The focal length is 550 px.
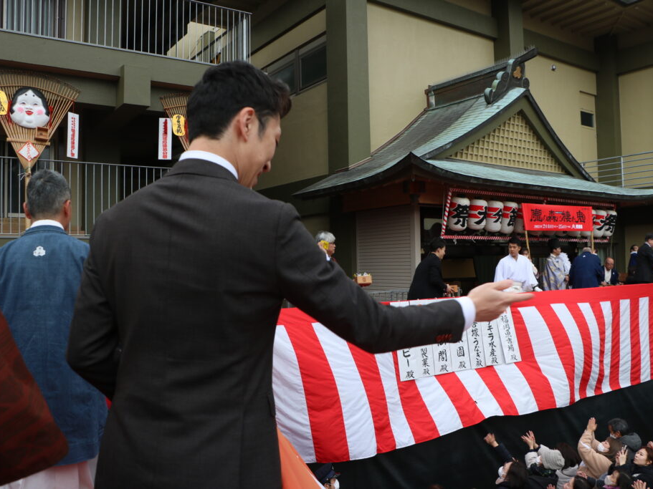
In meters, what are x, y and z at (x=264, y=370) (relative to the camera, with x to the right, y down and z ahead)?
(-0.17, 0.34, 1.46)

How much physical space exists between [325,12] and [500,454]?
10543 millimetres

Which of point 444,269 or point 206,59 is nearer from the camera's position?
point 444,269

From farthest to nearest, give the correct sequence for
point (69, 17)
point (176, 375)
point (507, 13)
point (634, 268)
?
point (507, 13), point (634, 268), point (69, 17), point (176, 375)

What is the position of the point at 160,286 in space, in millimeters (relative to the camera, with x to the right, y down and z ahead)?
(-422, 107, 1382)

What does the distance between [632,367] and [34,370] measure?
5.74m

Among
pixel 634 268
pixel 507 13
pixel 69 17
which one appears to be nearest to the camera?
pixel 69 17

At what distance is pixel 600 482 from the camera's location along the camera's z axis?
184 inches

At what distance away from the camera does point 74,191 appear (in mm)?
10280

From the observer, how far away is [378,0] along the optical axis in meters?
12.5

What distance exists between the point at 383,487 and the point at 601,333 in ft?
9.90

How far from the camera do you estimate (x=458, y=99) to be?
42.7ft

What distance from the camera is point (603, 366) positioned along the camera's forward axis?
5621 millimetres

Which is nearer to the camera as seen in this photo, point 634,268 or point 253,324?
point 253,324

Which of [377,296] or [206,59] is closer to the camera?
[377,296]

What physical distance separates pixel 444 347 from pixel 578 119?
15.6 metres

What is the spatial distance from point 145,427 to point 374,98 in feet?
39.0

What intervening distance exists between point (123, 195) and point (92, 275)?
1014 centimetres

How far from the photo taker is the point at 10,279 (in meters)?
2.62

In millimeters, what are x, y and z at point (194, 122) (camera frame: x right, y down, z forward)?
(-373, -344, 1543)

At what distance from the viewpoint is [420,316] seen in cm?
150

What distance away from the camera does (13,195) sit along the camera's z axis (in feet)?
32.2

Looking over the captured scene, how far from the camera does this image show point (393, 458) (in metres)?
4.11
